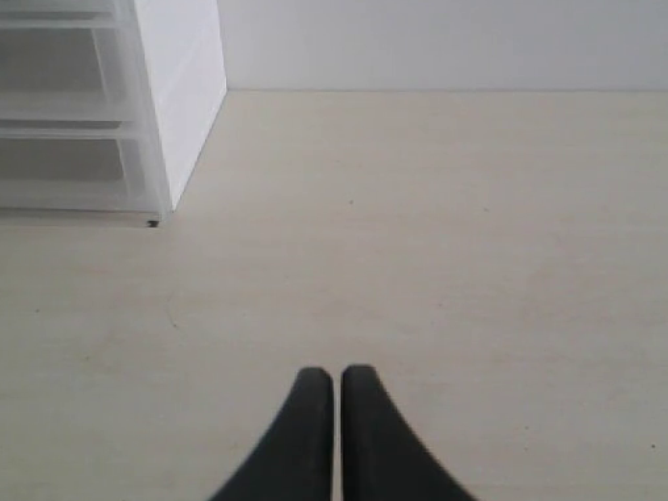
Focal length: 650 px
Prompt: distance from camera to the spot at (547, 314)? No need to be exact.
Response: approx. 39 centimetres

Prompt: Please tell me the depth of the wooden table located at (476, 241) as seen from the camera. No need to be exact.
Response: approx. 45 centimetres

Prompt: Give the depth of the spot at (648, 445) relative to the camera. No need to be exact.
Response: approx. 31 centimetres

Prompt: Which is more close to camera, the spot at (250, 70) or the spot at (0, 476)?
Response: the spot at (0, 476)

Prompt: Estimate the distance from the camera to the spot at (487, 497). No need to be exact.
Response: approx. 29 centimetres

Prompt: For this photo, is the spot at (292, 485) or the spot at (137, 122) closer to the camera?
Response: the spot at (292, 485)

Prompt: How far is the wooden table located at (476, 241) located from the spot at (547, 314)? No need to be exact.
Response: approx. 8 centimetres

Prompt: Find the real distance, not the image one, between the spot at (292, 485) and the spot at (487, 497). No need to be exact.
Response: approx. 24 centimetres

